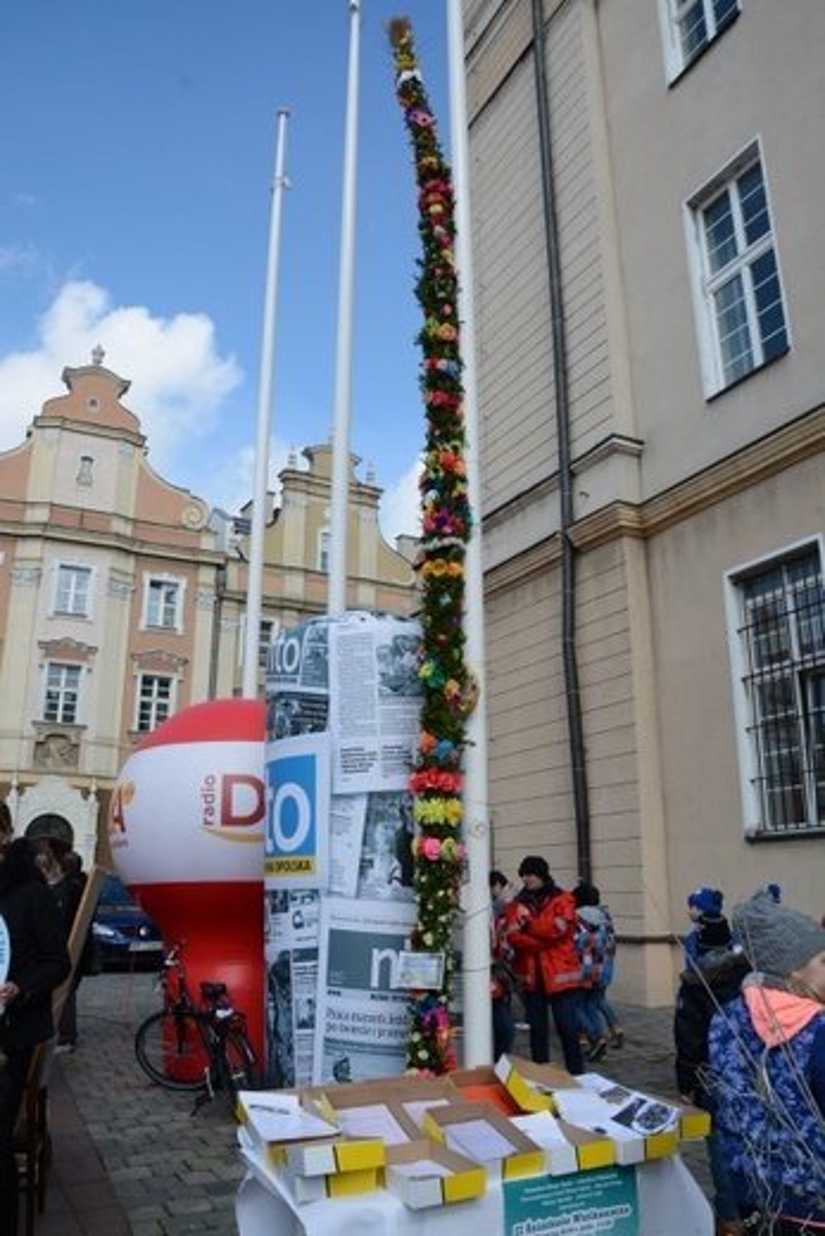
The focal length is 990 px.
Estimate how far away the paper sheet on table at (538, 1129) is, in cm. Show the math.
Edges: (512, 1119), (566, 1142)
True size ≈ 17.6 cm
Apparent size = √((566 − 512)² + (1142 − 1119)²) = 59 px
Depth = focal length × true size / apparent size = 990 × 17.6 / 59 = 295.3 cm
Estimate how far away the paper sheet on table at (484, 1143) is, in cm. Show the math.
Edges: (448, 1145), (514, 1145)
True size ≈ 19.1 cm
Apparent size = 514 − 448 = 66 px
Depth = focal length × true size / apparent size = 990 × 19.1 / 66 = 286.5 cm
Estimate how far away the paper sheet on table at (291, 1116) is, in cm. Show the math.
Edges: (242, 1125), (334, 1126)
True size ≈ 27.1 cm
Apparent size = √((334 − 242)² + (1126 − 1125)²) = 92 px
Depth = focal length × true size / apparent size = 990 × 27.1 / 92 = 291.6 cm
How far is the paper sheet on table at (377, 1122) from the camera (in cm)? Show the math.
Edges: (338, 1127), (398, 1120)
True size ≈ 18.4 cm
Apparent size = √((398 − 338)² + (1127 − 1120)²) = 60 px
Depth = focal length × true size / apparent size = 990 × 18.4 / 60 = 303.6 cm
